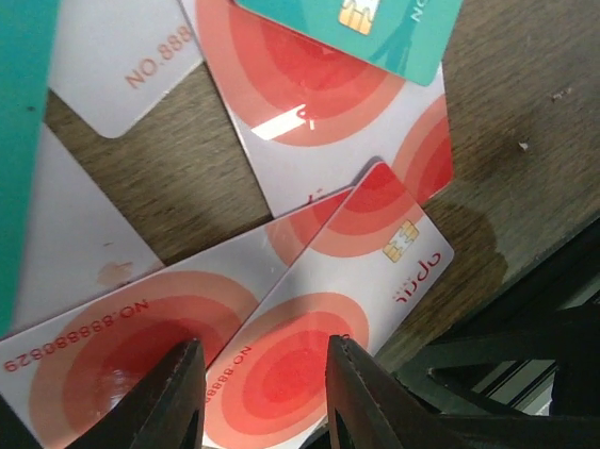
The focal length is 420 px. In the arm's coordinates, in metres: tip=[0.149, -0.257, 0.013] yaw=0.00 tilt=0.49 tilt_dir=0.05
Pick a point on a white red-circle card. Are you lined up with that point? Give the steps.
White red-circle card: at (344, 315)
Spot straight below the gripper: (247, 338)
Gap right in the image ≈ 0.030 m
Gap up in the image ≈ -0.004 m
Image right, in the arm's axes = (cos(yaw), sin(yaw)) = (cos(0.00), sin(0.00)) = (1.000, 0.000)
Image up, in the arm's axes = (-sin(yaw), cos(yaw)) = (0.000, 1.000)
Move = gap right · image right + gap up · image up = 0.030 · (1.000, 0.000) + (-0.004) · (0.000, 1.000) = (0.030, -0.004) m
Goal = tip + move = (0.149, -0.257) + (0.030, -0.004) = (0.179, -0.261) m
Length of the move = √(0.030² + (-0.004)²) = 0.030 m
Lined up (within 0.02 m)? 0.030 ≥ 0.02, so no
